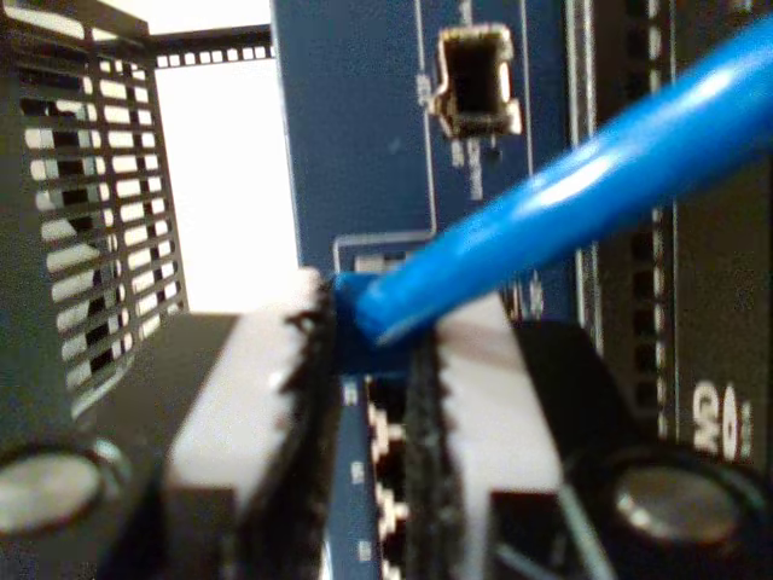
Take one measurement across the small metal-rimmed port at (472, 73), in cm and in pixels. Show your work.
Real span ~ 1.6 cm
Endpoints: (469, 26), (477, 136)
Span in pixels = sqrt((477 - 469)**2 + (136 - 26)**2) = 110 px
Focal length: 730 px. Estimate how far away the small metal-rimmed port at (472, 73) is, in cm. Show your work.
Distance from the camera = focal length * real span / span in pixels = 730 * 1.6 / 110 = 10.6 cm
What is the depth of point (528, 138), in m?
0.113
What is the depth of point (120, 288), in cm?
40.9
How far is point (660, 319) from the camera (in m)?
0.108
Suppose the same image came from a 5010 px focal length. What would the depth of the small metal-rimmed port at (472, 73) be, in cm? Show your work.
Distance from the camera = focal length * real span / span in pixels = 5010 * 1.6 / 110 = 72.9 cm
